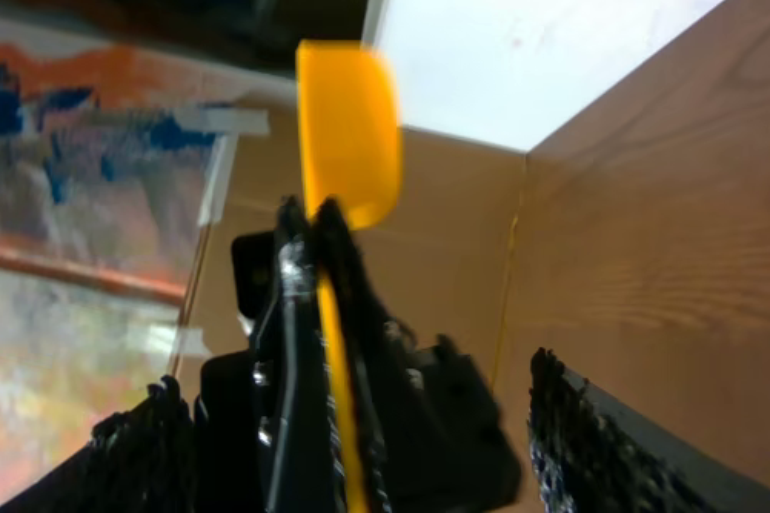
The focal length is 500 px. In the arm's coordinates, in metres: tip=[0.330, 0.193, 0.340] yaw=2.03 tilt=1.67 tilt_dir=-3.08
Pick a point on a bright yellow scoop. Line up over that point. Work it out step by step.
Bright yellow scoop: pixel (349, 114)
Spot straight below the gripper: right of the image
Error right in the image ≈ 0.069 m (measured in the arm's xy plane; from this camera angle, the point appears left of the landing spot)
Error up in the image ≈ 0.062 m
Image right, in the arm's axes = (cos(yaw), sin(yaw)) = (cos(2.03), sin(2.03)) = (-0.443, 0.896)
Image up, in the arm's axes = (-sin(yaw), cos(yaw)) = (-0.896, -0.443)
Move = error right × image right + error up × image up = 0.069 × (-0.443, 0.896) + 0.062 × (-0.896, -0.443) = (-0.086, 0.034) m
Goal = tip + move = (0.330, 0.193) + (-0.086, 0.034) = (0.244, 0.227) m
Distance to move = √((-0.086)² + 0.034²) = 0.092 m
Lined up before the move (within 0.02 m)? 0.092 ≥ 0.02, so no
